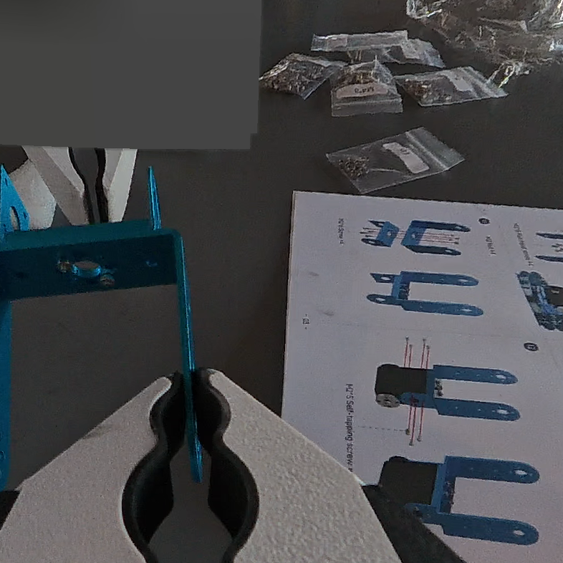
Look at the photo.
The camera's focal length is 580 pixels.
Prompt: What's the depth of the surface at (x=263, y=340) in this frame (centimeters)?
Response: about 24.2 cm

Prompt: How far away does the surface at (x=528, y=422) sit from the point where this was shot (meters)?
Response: about 0.207 m

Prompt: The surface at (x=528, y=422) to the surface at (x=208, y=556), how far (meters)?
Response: about 0.119 m

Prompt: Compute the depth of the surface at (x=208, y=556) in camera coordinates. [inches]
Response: about 6.5 in

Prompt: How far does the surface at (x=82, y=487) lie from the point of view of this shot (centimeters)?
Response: about 8.7 cm

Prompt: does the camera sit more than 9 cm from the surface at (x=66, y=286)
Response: yep

